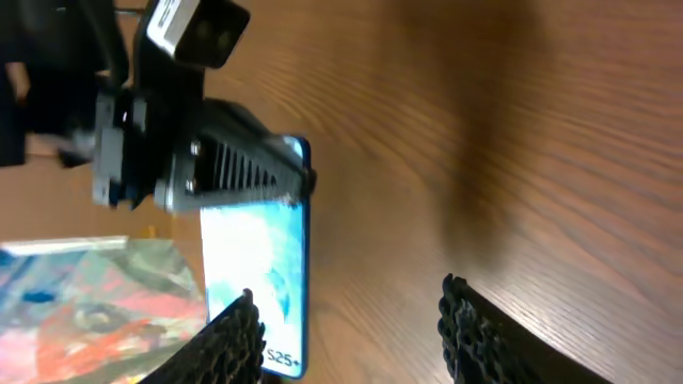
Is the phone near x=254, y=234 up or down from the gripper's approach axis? down
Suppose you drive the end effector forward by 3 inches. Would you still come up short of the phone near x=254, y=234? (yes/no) yes
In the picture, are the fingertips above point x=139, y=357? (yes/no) yes
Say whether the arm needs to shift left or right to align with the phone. left
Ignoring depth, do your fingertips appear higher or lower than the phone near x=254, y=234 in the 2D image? lower
